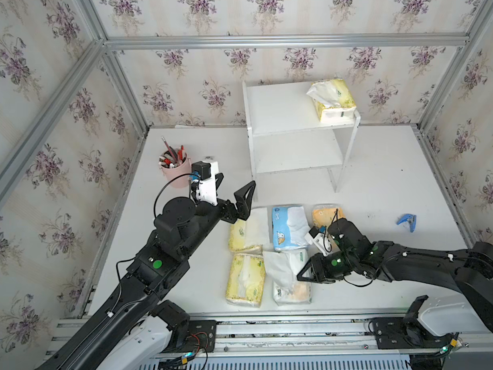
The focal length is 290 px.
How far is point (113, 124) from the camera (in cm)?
104.3
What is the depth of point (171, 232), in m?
0.49
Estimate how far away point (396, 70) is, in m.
1.09
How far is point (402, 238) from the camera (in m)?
0.94
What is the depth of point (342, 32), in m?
0.97
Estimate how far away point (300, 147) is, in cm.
95.6
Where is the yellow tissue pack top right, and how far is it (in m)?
(333, 101), 0.769 m
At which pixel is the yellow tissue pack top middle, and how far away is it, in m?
(246, 279), 0.790 m
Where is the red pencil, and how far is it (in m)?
(173, 153), 0.996 m
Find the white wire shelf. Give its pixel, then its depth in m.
(286, 134), 0.762 m
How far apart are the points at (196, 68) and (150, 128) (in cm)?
35.4
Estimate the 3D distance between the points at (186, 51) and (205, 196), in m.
0.62
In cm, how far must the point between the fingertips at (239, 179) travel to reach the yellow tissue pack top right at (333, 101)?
32.0
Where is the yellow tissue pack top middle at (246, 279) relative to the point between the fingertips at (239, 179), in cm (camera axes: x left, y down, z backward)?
-0.9, 27.8, -9.6
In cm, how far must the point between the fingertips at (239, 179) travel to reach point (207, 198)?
10.6
